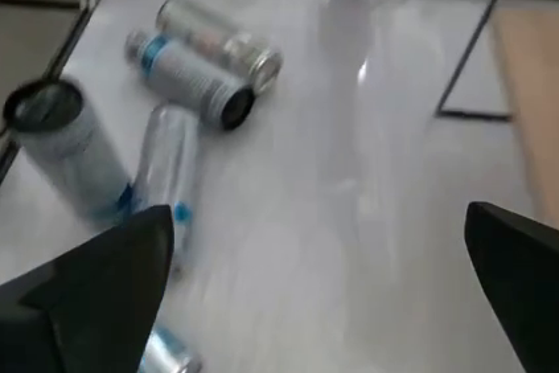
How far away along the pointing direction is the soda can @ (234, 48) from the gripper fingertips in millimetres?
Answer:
about 389 mm
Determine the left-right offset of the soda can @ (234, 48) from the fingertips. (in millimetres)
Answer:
left: 61 mm
